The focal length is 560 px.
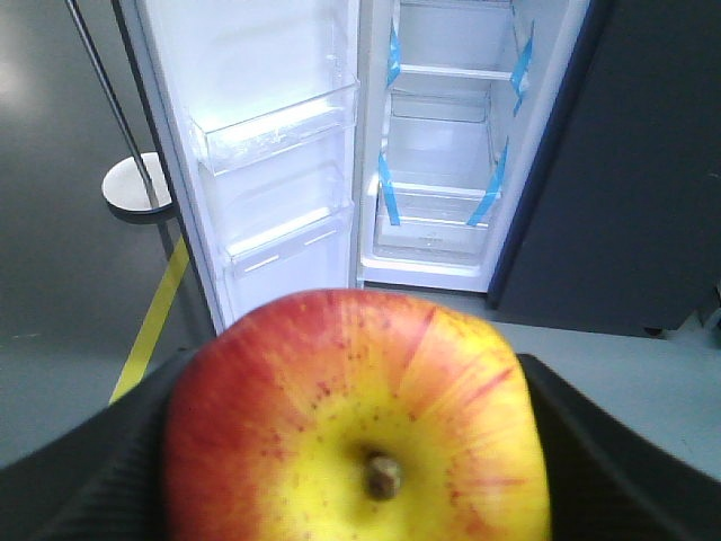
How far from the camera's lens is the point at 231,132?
830 mm

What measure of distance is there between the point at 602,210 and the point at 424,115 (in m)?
0.59

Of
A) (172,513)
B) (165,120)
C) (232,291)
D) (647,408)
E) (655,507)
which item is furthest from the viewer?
(647,408)

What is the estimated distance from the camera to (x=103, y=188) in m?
1.79

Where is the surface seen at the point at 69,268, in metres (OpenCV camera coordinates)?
(-0.832, 0.045, 1.607)

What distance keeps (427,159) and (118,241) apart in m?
0.95

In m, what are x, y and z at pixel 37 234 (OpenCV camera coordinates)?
(-0.972, -0.055, 1.694)

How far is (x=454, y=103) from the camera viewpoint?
5.234 ft

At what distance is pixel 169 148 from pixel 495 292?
94.0cm

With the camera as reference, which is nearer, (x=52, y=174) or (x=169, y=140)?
(x=169, y=140)

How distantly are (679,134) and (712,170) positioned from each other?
122 millimetres

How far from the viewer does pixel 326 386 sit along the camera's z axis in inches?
3.53

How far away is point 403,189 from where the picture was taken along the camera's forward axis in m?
1.35

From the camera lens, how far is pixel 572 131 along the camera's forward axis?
1.05 metres

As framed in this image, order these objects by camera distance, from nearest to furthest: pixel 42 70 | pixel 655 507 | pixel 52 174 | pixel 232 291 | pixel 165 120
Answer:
pixel 655 507
pixel 165 120
pixel 232 291
pixel 52 174
pixel 42 70

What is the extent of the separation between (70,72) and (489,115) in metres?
1.74

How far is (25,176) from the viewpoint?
6.118 feet

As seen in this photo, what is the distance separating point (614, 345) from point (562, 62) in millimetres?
804

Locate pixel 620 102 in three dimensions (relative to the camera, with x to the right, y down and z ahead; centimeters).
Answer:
(46.2, -26.8, 99.0)

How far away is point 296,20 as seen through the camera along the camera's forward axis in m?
0.85

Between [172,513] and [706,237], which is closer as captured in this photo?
[172,513]

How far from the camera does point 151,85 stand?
78.6 centimetres
